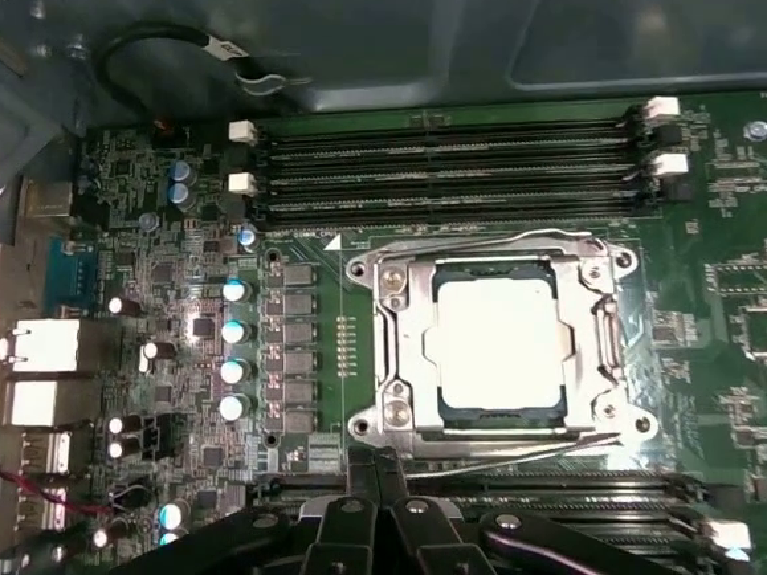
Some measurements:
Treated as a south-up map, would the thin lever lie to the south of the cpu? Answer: no
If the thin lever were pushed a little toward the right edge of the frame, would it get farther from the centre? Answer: yes
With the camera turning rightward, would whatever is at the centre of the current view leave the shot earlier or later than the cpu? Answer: earlier
